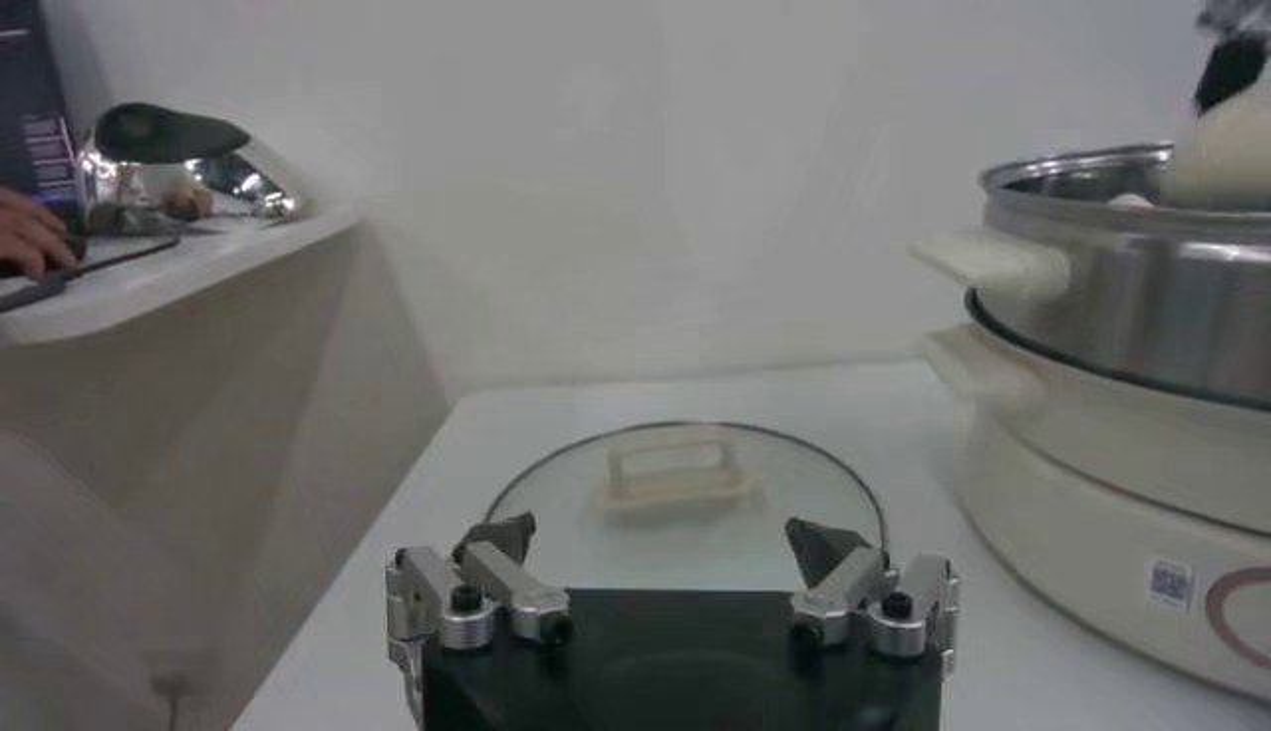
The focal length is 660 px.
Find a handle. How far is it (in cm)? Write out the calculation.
Position in the image: (995, 263)
Endpoints: (926, 242), (1067, 284)
Size in the image = √((1067 − 926)² + (284 − 242)²) = 147 px
Physical size ≈ 7.2 cm
Depth = focal length × physical size ÷ size in the image = 660 × 7.2 ÷ 147 = 32.3 cm
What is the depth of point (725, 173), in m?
0.615
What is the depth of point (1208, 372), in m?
0.254
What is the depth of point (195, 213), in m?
0.564
